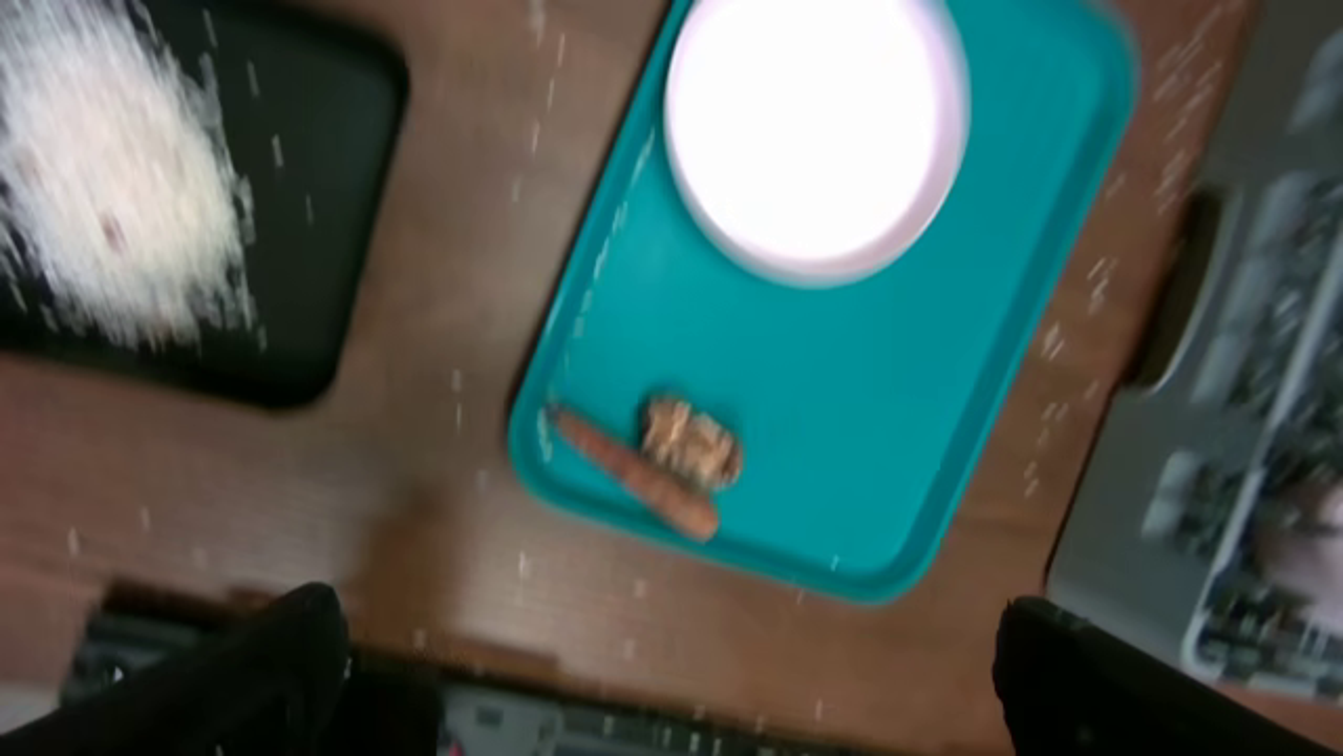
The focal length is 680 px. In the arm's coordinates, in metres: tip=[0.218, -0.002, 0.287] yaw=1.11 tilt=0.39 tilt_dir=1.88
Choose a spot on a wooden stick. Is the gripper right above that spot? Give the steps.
Wooden stick: pixel (687, 511)
Spot straight below the gripper: (521, 339)
Error right in the picture ≈ 0.088 m
Error up in the picture ≈ -0.099 m
Picture right, in the arm's axes = (cos(yaw), sin(yaw)) = (cos(1.11), sin(1.11)) = (0.445, 0.896)
Picture up, in the arm's axes = (-sin(yaw), cos(yaw)) = (-0.896, 0.445)
Move = error right · picture right + error up · picture up = 0.088 · (0.445, 0.896) + (-0.099) · (-0.896, 0.445) = (0.128, 0.035) m
New position = tip + move = (0.218, -0.002) + (0.128, 0.035) = (0.346, 0.033) m
Length of the move = √(0.128² + 0.035²) = 0.133 m
Lined up (within 0.02 m)? 0.133 ≥ 0.02, so no
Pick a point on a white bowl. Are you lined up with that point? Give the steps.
White bowl: pixel (819, 85)
Spot straight below the gripper: (521, 339)
Error right in the picture ≈ 0.173 m
Error up in the picture ≈ 0.145 m
Picture right, in the arm's axes = (cos(yaw), sin(yaw)) = (cos(1.11), sin(1.11)) = (0.445, 0.896)
Picture up, in the arm's axes = (-sin(yaw), cos(yaw)) = (-0.896, 0.445)
Move = error right · picture right + error up · picture up = 0.173 · (0.445, 0.896) + 0.145 · (-0.896, 0.445) = (-0.053, 0.220) m
New position = tip + move = (0.218, -0.002) + (-0.053, 0.220) = (0.165, 0.218) m
Length of the move = √((-0.053)² + 0.220²) = 0.226 m
Lined up (within 0.02 m)? 0.226 ≥ 0.02, so no
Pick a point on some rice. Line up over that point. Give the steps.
Rice: pixel (122, 190)
Spot straight below the gripper: (521, 339)
Error right in the picture ≈ -0.181 m
Error up in the picture ≈ 0.077 m
Picture right, in the arm's axes = (cos(yaw), sin(yaw)) = (cos(1.11), sin(1.11)) = (0.445, 0.896)
Picture up, in the arm's axes = (-sin(yaw), cos(yaw)) = (-0.896, 0.445)
Move = error right · picture right + error up · picture up = -0.181 · (0.445, 0.896) + 0.077 · (-0.896, 0.445) = (-0.150, -0.128) m
New position = tip + move = (0.218, -0.002) + (-0.150, -0.128) = (0.068, -0.130) m
Length of the move = √((-0.150)² + (-0.128)²) = 0.197 m
Lined up before moving (within 0.02 m)? 0.197 ≥ 0.02, so no
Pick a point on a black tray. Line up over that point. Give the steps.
Black tray: pixel (332, 80)
Spot straight below the gripper: (521, 339)
Error right in the picture ≈ -0.087 m
Error up in the picture ≈ 0.131 m
Picture right, in the arm's axes = (cos(yaw), sin(yaw)) = (cos(1.11), sin(1.11)) = (0.445, 0.896)
Picture up, in the arm's axes = (-sin(yaw), cos(yaw)) = (-0.896, 0.445)
Move = error right · picture right + error up · picture up = -0.087 · (0.445, 0.896) + 0.131 · (-0.896, 0.445) = (-0.156, -0.020) m
New position = tip + move = (0.218, -0.002) + (-0.156, -0.020) = (0.062, -0.022) m
Length of the move = √((-0.156)² + (-0.020)²) = 0.157 m
Lined up before moving (within 0.02 m)? 0.157 ≥ 0.02, so no
